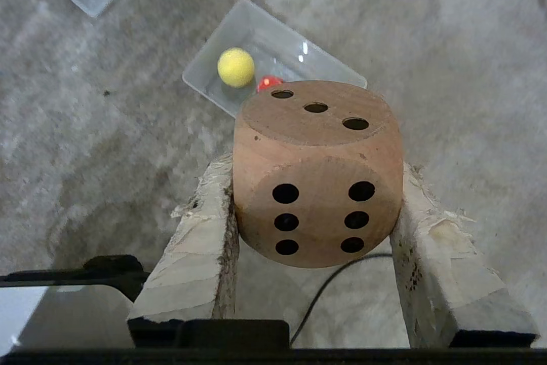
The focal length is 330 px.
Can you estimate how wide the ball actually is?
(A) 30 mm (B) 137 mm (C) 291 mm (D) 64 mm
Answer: D
